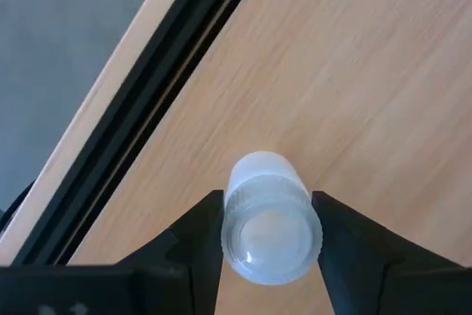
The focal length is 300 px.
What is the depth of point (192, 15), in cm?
15.9
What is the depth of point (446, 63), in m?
0.146
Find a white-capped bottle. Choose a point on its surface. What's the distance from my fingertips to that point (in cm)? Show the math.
Where the fingertips would meet: at (268, 204), depth ≈ 11.0 cm
White-capped bottle: at (265, 220), depth ≈ 8.3 cm
Forward = object depth − fingertip depth = 8.3 − 11.0 = -2.7 cm
Right of the fingertips ≈ -0.3 cm
Down from the fingertips ≈ 0.0 cm
Distance = √(forward² + right² + down²) = √((-2.7)² + (-0.3)² + 0.0²) = 2.7 cm
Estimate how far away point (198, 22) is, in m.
0.157
